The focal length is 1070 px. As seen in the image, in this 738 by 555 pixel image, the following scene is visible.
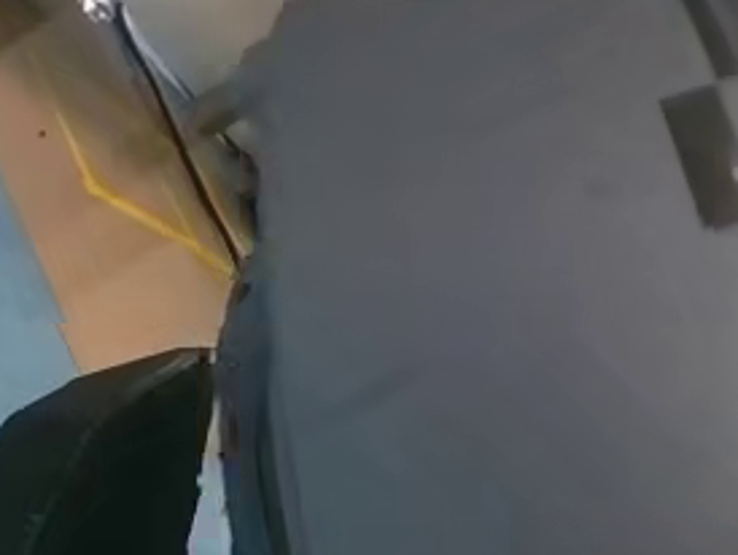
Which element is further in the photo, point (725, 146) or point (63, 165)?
point (63, 165)

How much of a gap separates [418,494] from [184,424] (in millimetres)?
36

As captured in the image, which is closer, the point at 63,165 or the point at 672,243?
the point at 672,243

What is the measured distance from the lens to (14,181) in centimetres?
53.5

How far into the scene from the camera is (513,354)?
2.67 inches

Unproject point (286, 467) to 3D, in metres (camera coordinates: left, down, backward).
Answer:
(0.005, 0.012, -0.069)

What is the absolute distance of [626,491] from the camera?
6.3 cm

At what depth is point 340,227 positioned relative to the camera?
7.5 cm

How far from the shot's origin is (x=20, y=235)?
1.645 feet

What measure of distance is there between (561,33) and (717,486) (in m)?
0.036

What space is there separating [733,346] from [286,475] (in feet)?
0.096

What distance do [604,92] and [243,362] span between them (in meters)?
0.032

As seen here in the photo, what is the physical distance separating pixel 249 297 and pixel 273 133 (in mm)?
14

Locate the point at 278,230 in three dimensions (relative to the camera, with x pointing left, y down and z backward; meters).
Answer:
(0.006, -0.003, -0.076)

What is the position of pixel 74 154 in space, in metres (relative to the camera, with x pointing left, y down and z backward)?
(0.177, -0.074, -0.661)

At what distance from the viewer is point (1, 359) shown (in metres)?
0.406

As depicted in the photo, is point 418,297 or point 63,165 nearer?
point 418,297

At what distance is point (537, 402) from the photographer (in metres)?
0.066

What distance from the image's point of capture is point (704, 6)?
0.078 m

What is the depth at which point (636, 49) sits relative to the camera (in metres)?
0.076

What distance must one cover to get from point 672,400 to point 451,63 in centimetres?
3.2
